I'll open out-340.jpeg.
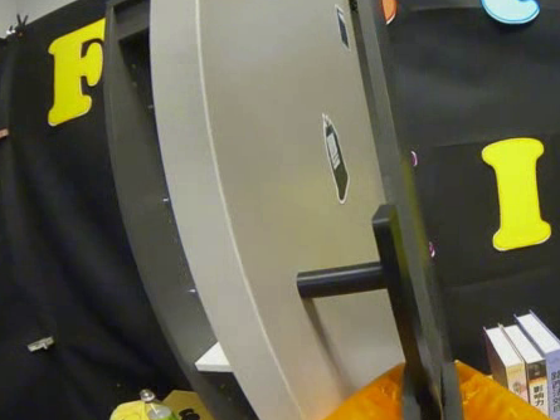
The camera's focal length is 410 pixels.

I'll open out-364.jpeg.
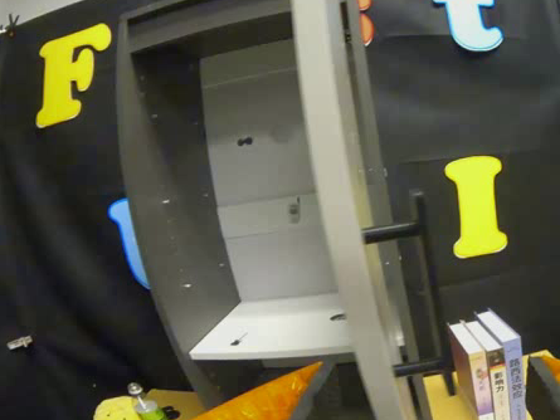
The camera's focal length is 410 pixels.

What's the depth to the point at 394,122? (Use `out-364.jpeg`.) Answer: 959 mm.
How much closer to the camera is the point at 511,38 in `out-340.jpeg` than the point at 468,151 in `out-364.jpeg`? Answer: 164 mm.
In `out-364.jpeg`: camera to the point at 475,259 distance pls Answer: 940 mm.
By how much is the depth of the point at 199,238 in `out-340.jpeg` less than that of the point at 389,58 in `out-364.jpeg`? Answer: 851 mm.
